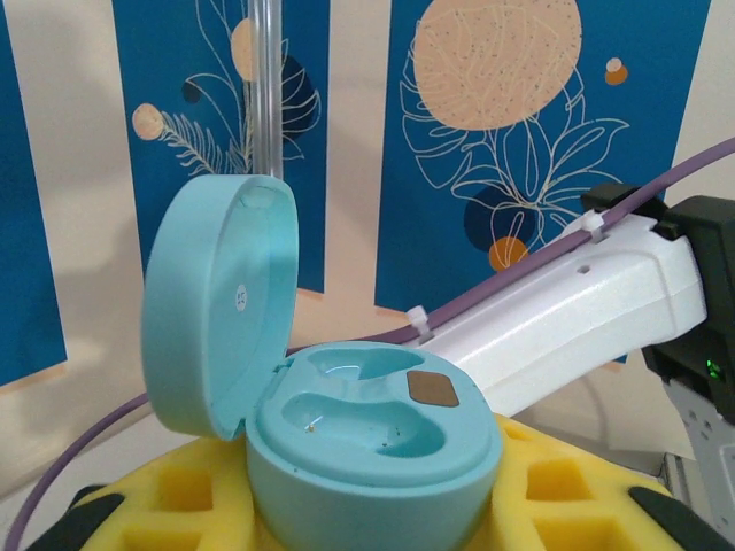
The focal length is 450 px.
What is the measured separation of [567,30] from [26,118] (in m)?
0.679

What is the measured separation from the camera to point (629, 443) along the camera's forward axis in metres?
0.683

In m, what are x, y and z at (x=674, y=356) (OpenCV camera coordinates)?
(0.171, 0.046, 0.250)

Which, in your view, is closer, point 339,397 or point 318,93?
point 339,397

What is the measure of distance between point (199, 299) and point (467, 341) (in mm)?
163

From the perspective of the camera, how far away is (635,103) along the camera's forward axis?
583 millimetres

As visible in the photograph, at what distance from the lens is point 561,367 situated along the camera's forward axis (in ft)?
0.683

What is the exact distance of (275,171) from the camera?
0.857m

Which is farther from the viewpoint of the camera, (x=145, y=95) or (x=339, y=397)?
(x=145, y=95)

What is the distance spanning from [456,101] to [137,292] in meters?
0.562

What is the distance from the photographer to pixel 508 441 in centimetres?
7.6

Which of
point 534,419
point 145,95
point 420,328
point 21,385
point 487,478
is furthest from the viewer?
point 534,419

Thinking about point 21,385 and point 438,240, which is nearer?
point 21,385

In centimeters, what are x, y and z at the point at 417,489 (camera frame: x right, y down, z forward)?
(0.6, 2.6, 5.5)

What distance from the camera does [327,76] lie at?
30.49 inches

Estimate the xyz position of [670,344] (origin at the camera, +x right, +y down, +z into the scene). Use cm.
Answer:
(16.8, 3.9, 24.9)

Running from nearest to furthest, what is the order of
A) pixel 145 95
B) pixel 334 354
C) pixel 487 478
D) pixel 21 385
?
pixel 487 478 < pixel 334 354 < pixel 21 385 < pixel 145 95

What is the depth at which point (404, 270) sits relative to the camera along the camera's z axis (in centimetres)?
79.5

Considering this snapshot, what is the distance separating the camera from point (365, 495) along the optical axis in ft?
0.174

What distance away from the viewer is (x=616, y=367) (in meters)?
0.668

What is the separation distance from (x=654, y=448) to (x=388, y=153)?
615 mm

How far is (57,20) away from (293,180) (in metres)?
0.419

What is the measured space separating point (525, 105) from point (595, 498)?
0.672 meters
